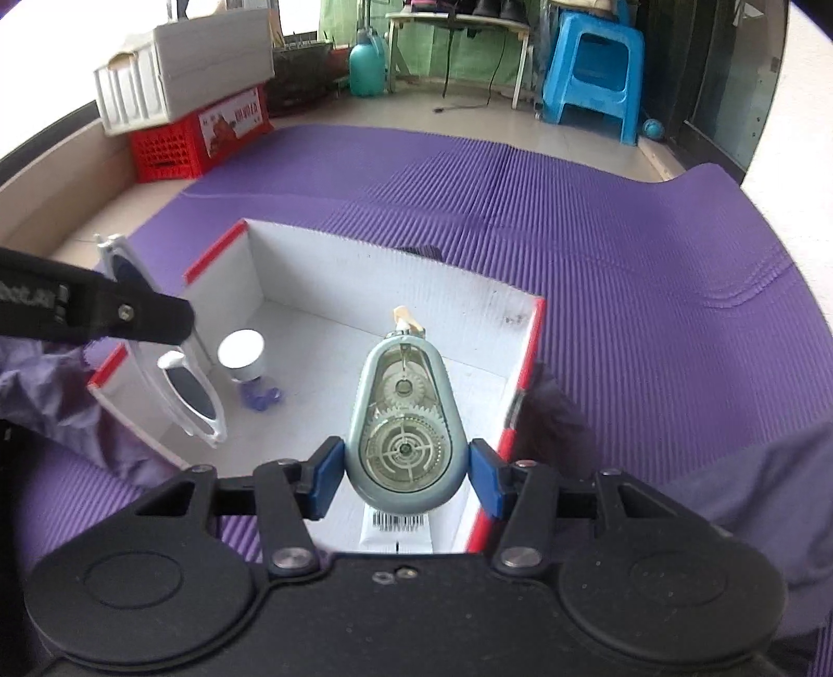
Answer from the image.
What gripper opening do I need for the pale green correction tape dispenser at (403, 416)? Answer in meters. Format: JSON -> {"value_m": 0.040}
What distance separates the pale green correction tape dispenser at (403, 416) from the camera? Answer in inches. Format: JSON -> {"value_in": 5.5}
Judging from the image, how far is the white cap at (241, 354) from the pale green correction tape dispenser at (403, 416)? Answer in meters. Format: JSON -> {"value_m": 0.195}
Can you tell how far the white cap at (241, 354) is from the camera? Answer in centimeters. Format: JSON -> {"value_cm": 28.4}
